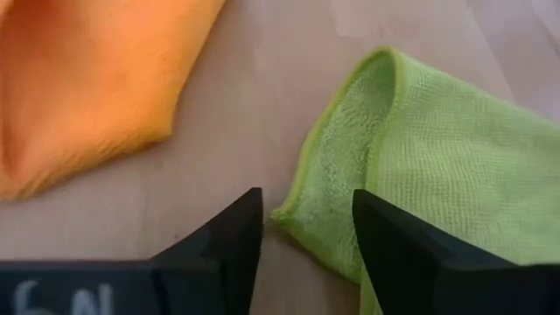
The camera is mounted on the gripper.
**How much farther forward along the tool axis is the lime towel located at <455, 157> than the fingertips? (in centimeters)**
2 cm

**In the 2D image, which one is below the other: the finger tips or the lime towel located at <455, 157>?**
the finger tips

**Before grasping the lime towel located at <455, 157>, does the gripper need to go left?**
no

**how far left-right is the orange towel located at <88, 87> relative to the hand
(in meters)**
0.08 m left

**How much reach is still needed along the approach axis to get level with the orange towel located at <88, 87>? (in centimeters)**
1 cm

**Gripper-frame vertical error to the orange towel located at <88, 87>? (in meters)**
0.04 m up

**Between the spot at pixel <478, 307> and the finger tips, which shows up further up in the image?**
the finger tips

